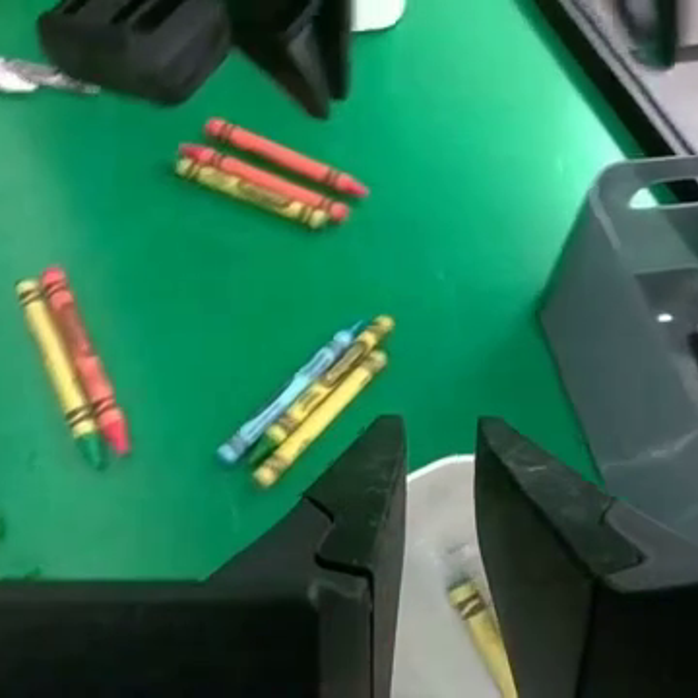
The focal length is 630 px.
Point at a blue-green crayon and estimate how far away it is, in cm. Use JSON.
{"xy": [251, 429], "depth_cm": 25.6}
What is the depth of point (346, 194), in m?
0.332
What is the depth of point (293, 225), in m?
0.317
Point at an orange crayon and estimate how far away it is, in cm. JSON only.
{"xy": [113, 425], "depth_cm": 24.7}
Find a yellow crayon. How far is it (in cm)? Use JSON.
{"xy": [276, 464], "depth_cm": 25.0}
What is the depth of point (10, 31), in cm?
34.4
